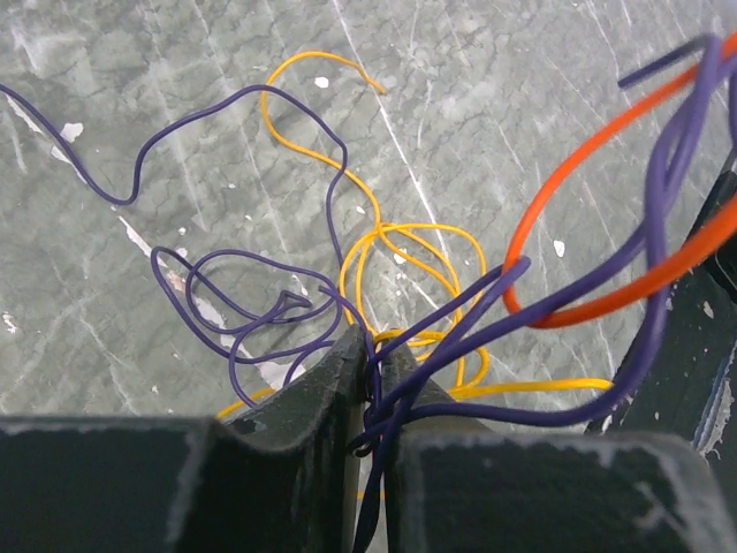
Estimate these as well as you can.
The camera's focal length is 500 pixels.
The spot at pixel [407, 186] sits 250 mm from the camera.
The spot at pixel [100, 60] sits 205 mm from the camera.
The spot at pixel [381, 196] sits 242 mm from the camera.
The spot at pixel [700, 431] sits 286 mm from the camera.
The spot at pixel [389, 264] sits 233 mm from the camera.
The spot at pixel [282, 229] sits 216 mm from the camera.
